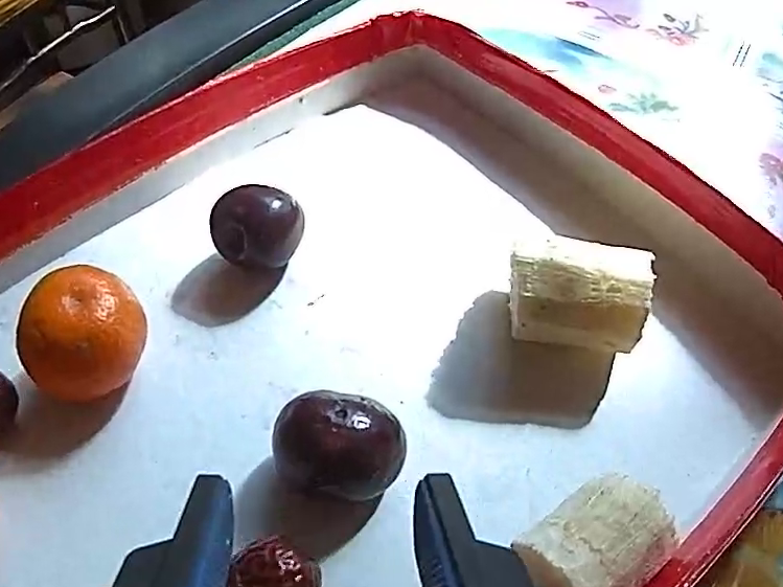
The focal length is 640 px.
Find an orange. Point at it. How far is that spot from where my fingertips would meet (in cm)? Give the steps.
Where the fingertips would meet: at (324, 511), depth ≈ 12.9 cm
Orange: at (78, 321), depth ≈ 15.2 cm
Ahead = object depth - fingertip depth = 15.2 - 12.9 = 2.3 cm
Right of the fingertips ≈ -6.0 cm
Down from the fingertips ≈ -3.9 cm
Distance = √(ahead² + right² + down²) = √(2.3² + (-6.0)² + (-3.9)²) = 7.5 cm
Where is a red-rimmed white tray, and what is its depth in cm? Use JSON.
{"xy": [421, 147], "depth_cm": 21.8}
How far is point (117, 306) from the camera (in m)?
0.16
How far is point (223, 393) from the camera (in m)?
0.17
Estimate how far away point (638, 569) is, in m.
0.11
